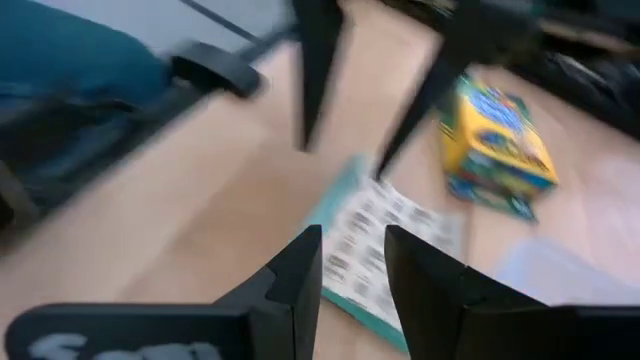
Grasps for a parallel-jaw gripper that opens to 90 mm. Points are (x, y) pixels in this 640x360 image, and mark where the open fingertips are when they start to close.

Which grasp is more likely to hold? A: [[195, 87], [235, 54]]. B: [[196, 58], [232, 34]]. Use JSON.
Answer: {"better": "A", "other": "finger_hits_object"}

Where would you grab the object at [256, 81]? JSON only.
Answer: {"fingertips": [[186, 91], [245, 53]]}

